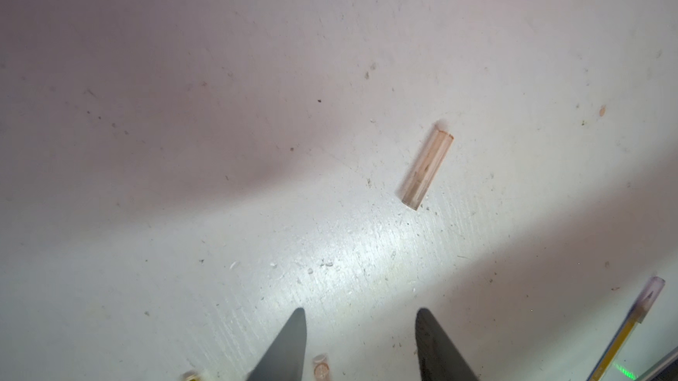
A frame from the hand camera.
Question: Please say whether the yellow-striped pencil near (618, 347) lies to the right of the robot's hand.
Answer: Yep.

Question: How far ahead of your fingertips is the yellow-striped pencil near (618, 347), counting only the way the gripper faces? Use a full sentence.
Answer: Depth-wise, along the approach, the yellow-striped pencil near (618, 347) lies in front of the fingers by 10.6 centimetres.

